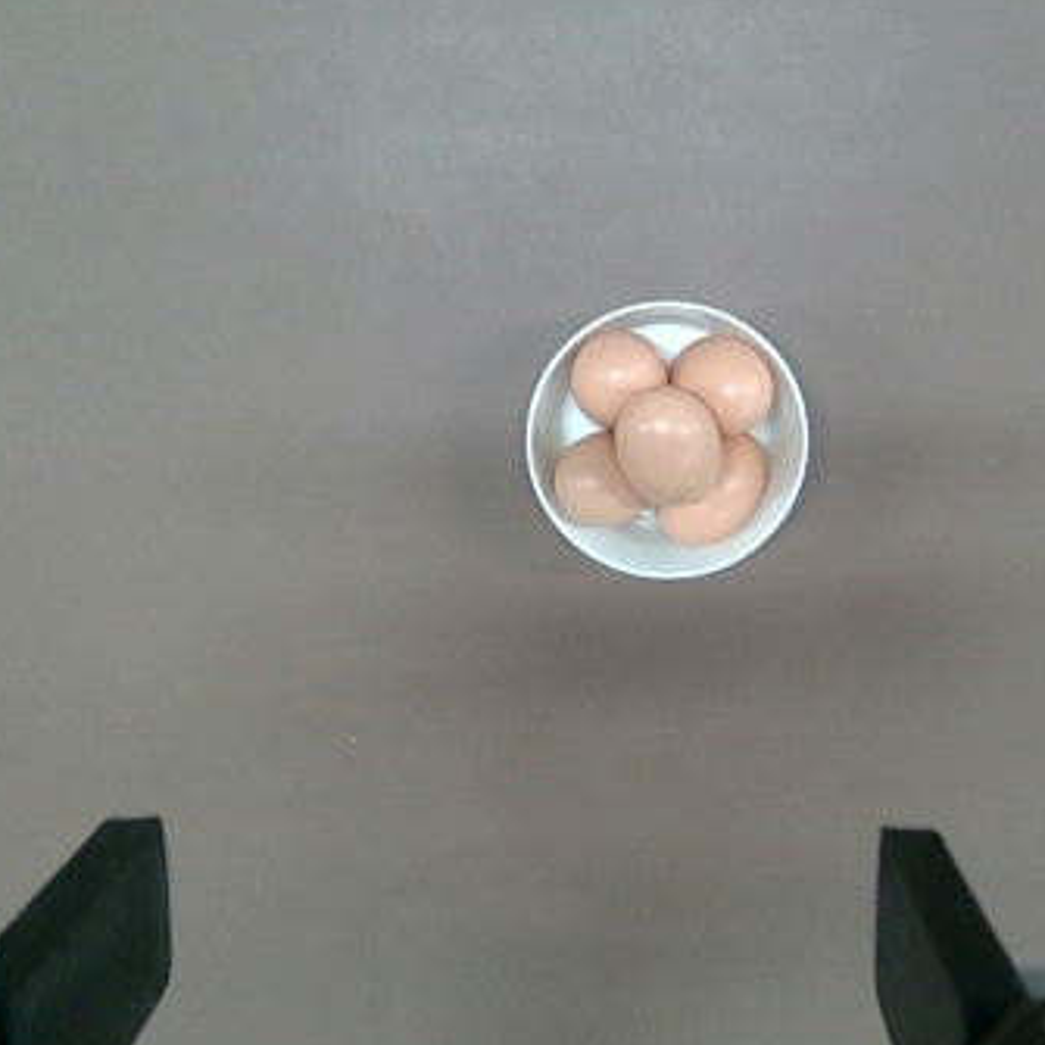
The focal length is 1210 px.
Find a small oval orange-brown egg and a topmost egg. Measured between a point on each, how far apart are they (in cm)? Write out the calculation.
Small oval orange-brown egg: pixel (706, 519), depth ≈ 51.8 cm
Topmost egg: pixel (616, 363), depth ≈ 50.5 cm
Difference across the image ≈ 7.7 cm
Depth difference = 51.8 − 50.5 = 1.3 cm
Straight-line distance = √(difference across the image² + depth difference²) = √(7.7² + 1.3²) = 7.8 cm
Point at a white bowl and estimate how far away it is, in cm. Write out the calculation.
Location: (637, 550)
Opposite edges: (528, 441), (806, 441)
Size in the image = 806 − 528 = 278 px
Physical size ≈ 12.0 cm
Distance = focal length × physical size ÷ size in the image = 1210 × 12.0 ÷ 278 = 52.2 cm
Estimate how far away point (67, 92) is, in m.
0.54
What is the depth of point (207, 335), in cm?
56.0
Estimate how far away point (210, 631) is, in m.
0.58
